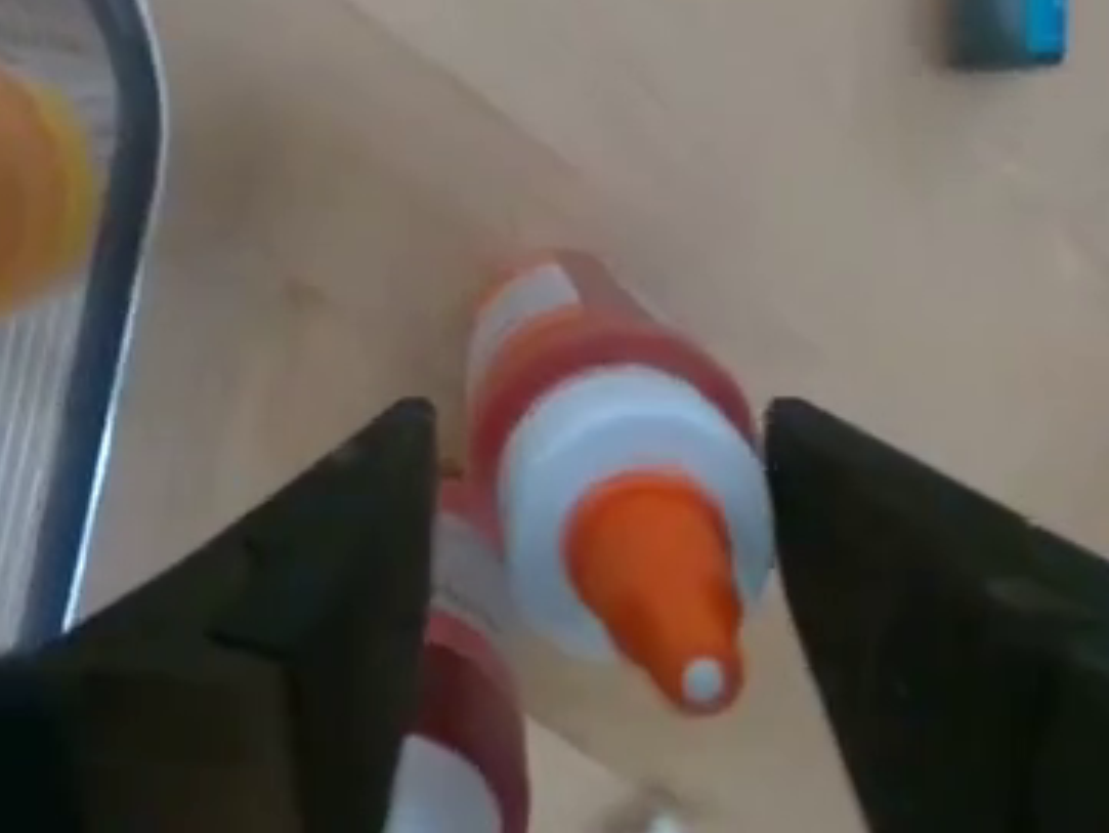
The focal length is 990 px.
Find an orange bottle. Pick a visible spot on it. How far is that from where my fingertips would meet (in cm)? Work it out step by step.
Where the fingertips would meet: at (621, 448), depth ≈ 10.9 cm
Orange bottle: at (612, 453), depth ≈ 9.7 cm
Ahead = object depth - fingertip depth = 9.7 - 10.9 = -1.2 cm
Right of the fingertips ≈ -0.2 cm
Down from the fingertips ≈ -0.2 cm
Distance = sqrt(ahead^2 + right^2 + down^2) = sqrt((-1.2)^2 + (-0.2)^2 + (-0.2)^2) = 1.2 cm
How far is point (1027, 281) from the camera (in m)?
0.188
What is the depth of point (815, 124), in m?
0.182
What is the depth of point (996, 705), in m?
0.066
